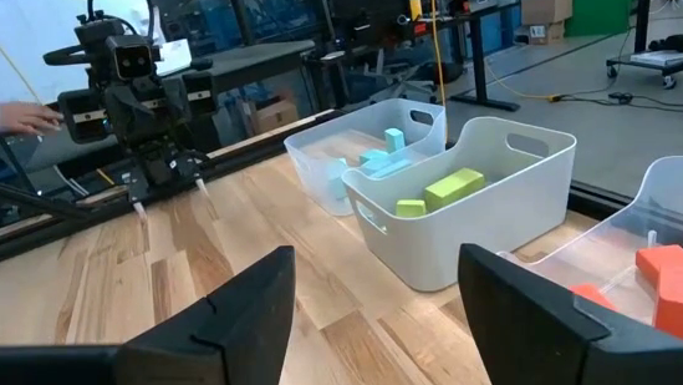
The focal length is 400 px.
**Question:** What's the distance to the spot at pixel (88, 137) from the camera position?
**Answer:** I'd say 0.52 m.

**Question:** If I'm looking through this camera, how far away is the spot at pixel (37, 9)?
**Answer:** 2.34 m.

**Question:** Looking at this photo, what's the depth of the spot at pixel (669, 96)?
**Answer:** I'd say 2.79 m.

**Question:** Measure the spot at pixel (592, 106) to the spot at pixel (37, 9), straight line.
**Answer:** About 3.69 m apart.

